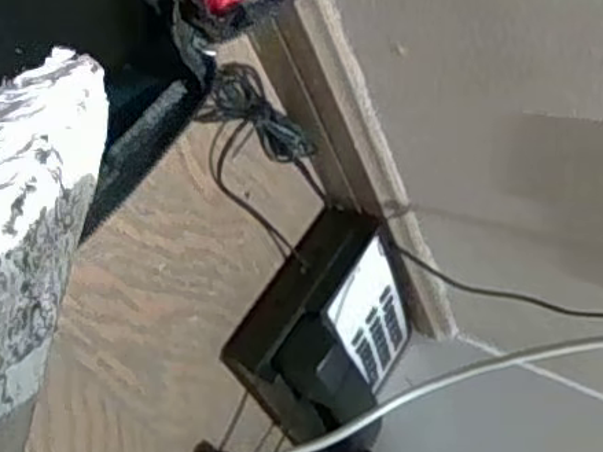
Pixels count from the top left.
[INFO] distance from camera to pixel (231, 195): 26.0 in.
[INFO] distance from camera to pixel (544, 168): 22.1 in.
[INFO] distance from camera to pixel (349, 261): 28.8 in.
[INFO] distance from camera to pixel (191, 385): 27.7 in.
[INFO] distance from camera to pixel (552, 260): 25.7 in.
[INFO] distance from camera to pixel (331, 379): 28.6 in.
